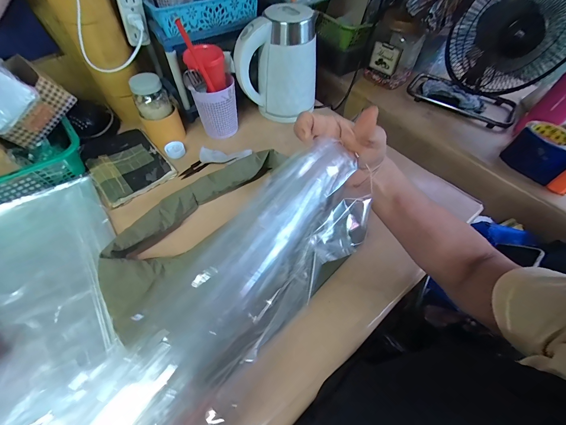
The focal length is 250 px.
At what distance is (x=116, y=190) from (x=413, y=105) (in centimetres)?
81.7

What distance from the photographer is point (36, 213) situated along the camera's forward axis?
0.458 meters

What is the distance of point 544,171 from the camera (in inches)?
23.45

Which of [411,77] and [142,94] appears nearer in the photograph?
[142,94]

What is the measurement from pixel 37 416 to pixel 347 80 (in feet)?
3.206

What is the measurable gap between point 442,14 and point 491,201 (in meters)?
0.483

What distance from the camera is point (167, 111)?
56.3 cm

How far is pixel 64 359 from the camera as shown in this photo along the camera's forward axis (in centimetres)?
33.9

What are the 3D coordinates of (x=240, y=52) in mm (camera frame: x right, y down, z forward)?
(-90, -336, 531)

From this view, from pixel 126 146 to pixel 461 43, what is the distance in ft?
2.737

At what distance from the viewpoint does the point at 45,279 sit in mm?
402

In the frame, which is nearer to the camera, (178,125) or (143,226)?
(143,226)

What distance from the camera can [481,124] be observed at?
706 mm

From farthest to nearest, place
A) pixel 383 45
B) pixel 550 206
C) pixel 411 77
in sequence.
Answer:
pixel 411 77 > pixel 383 45 > pixel 550 206

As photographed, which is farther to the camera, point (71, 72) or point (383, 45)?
point (383, 45)

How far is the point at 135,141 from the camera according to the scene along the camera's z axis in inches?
23.82

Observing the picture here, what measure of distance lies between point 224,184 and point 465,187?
62.2cm

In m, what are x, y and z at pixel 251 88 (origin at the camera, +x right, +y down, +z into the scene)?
(-0.074, -0.292, 0.596)

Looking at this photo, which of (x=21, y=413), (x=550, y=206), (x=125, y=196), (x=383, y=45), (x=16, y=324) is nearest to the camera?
(x=21, y=413)

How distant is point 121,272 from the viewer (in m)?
0.362

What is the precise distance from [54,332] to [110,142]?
42.9 cm

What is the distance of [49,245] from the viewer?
1.405 feet

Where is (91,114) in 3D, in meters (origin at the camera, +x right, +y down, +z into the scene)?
(-0.447, -0.229, 0.589)
